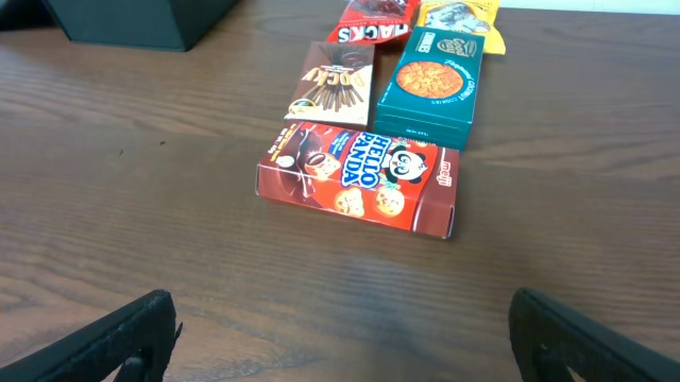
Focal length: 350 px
Find the left/right offset of the Hello Panda box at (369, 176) relative to the tips of the gripper. Answer: 0.022 m right
Distance from the jaw tips to the Hello Panda box along the approach axis? Answer: 0.155 m
